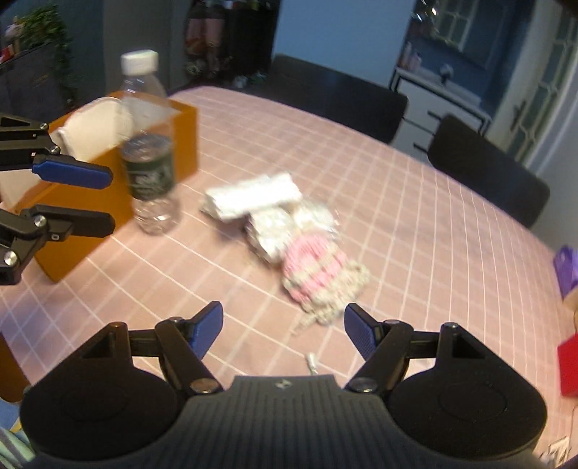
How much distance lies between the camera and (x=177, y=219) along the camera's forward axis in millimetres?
338

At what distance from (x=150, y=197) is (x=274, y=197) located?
14.9 centimetres

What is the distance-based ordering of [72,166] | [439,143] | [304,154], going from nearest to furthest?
1. [72,166]
2. [304,154]
3. [439,143]

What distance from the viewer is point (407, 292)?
0.345 meters

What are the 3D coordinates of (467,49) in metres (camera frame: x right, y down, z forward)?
(1.387, -1.516, 1.350)

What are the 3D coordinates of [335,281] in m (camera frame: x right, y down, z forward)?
(0.052, 0.042, 0.298)

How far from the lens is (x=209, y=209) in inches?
13.34

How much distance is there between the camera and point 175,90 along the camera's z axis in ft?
7.207

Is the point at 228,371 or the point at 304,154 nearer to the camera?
the point at 228,371

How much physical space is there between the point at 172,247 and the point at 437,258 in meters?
0.399

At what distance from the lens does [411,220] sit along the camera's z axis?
1.473ft

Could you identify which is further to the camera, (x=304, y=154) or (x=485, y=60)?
(x=485, y=60)

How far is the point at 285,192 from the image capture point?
0.340 m

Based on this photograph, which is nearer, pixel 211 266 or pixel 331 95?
pixel 211 266

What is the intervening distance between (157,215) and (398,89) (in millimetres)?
1818

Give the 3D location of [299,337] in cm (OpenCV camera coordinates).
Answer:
(1.0, 10.1, 27.9)

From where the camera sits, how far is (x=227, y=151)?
1.584 feet

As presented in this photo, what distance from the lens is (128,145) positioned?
0.739 feet

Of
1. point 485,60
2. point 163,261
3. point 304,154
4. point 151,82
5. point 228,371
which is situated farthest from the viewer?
point 485,60

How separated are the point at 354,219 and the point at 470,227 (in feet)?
0.935

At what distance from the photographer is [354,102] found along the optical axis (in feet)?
2.093

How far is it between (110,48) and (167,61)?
2.267 feet

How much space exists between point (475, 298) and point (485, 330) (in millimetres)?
58
